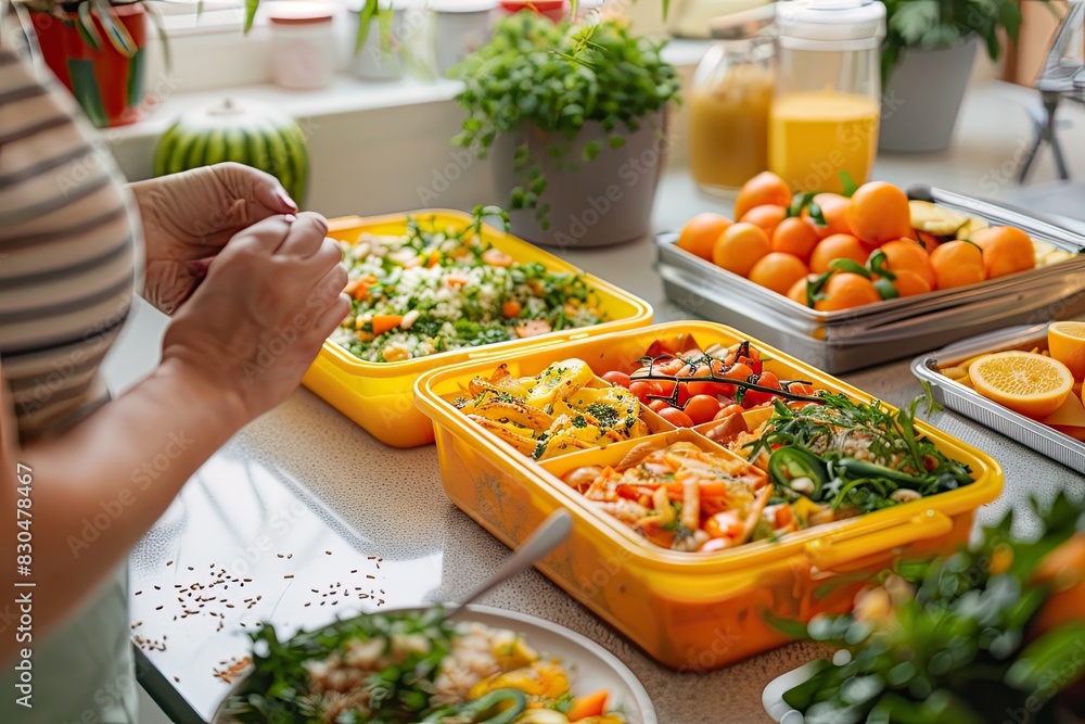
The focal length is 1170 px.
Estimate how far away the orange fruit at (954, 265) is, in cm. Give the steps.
Edges: (932, 267), (983, 256)
True span ≈ 6.1 cm
Span in the image = √((983 − 932)² + (267 − 256)²) = 52 px
Distance = focal length × true span / span in the image = 1170 × 6.1 / 52 = 137.2 cm
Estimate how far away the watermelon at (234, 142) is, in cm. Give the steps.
Edges: (158, 138), (309, 169)
True span ≈ 21.3 cm
Span in the image = √((309 − 158)² + (169 − 138)²) = 154 px
Distance = focal length × true span / span in the image = 1170 × 21.3 / 154 = 161.8 cm
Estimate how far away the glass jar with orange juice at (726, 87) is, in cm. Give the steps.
Edges: (732, 13), (730, 192)
True span ≈ 28.6 cm
Span in the image = √((732 − 730)² + (192 − 13)²) = 179 px
Distance = focal length × true span / span in the image = 1170 × 28.6 / 179 = 186.9 cm
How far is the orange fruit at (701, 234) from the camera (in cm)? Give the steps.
Edges: (714, 213), (692, 254)
True span ≈ 5.9 cm
Span in the image = √((714 − 692)² + (254 − 213)²) = 47 px
Distance = focal length × true span / span in the image = 1170 × 5.9 / 47 = 146.9 cm
